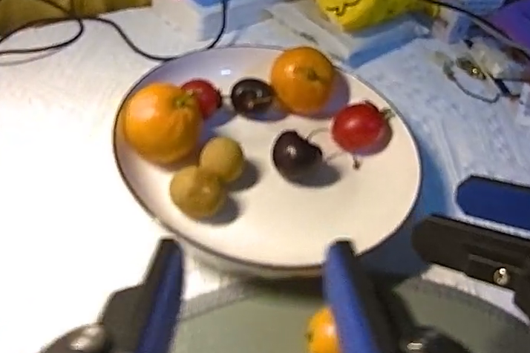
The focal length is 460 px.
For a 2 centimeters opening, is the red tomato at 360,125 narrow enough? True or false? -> false
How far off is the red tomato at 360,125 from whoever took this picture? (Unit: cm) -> approx. 27.6 centimeters
